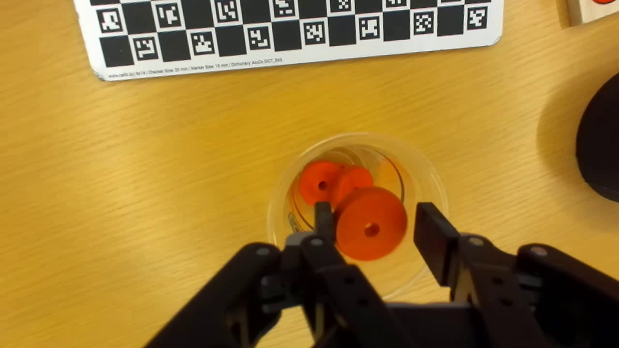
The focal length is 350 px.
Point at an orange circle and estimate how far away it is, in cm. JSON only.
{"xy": [353, 179], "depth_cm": 25.1}
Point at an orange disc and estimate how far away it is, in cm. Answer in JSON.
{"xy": [370, 211], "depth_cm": 16.5}
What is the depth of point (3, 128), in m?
0.264
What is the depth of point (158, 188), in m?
0.281
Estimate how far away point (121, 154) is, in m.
0.274
